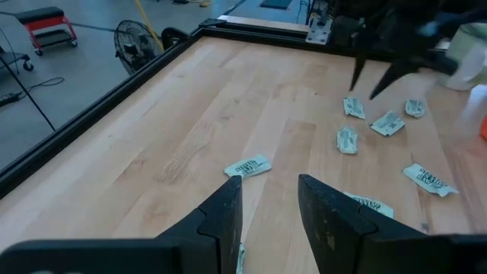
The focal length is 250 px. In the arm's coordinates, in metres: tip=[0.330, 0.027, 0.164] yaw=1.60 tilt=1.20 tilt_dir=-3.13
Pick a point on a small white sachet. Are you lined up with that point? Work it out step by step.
Small white sachet: at (418, 174)
Where the gripper would land if lowered vertically: below the picture
Gap right in the picture ≈ 0.228 m
Gap up in the picture ≈ 0.146 m
Picture right, in the arm's axes = (cos(yaw), sin(yaw)) = (cos(1.60), sin(1.60)) = (-0.029, 1.000)
Picture up, in the arm's axes = (-sin(yaw), cos(yaw)) = (-1.000, -0.029)
Move = gap right × picture right + gap up × picture up = 0.228 × (-0.029, 1.000) + 0.146 × (-1.000, -0.029) = (-0.153, 0.224) m
Goal = tip + move = (0.330, 0.027) + (-0.153, 0.224) = (0.177, 0.251) m
Distance to move = √((-0.153)² + 0.224²) = 0.271 m
Lined up (within 0.02 m)? 0.271 ≥ 0.02, so no
